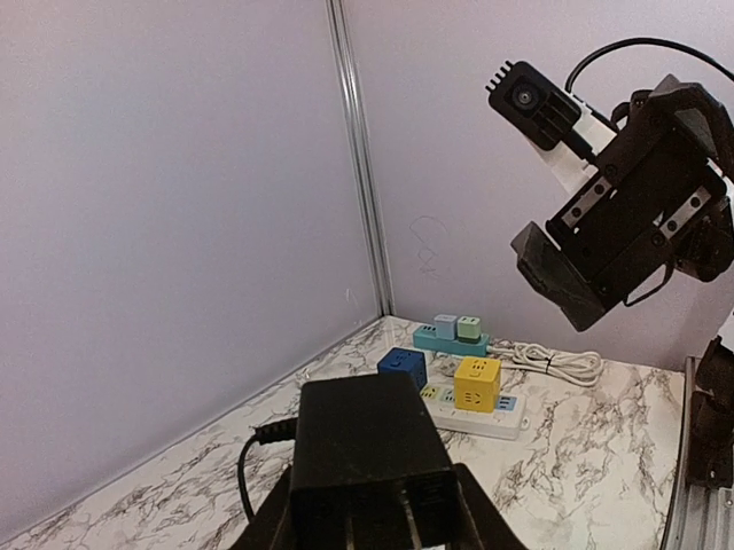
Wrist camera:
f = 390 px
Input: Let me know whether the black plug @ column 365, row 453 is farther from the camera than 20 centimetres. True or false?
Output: false
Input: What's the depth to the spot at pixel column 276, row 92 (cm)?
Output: 71.2
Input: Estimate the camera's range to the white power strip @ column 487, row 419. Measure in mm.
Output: 516
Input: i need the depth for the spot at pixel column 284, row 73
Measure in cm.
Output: 71.7
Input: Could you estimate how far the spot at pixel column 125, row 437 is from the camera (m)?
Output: 0.541
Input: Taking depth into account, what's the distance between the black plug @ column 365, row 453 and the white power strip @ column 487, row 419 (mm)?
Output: 493
